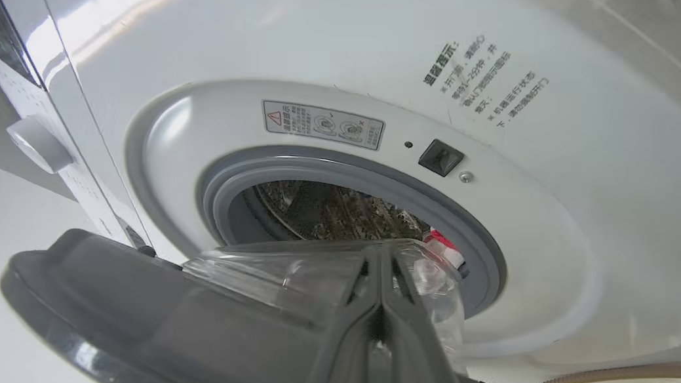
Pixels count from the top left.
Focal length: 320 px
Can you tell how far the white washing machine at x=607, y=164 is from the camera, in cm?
14.7cm
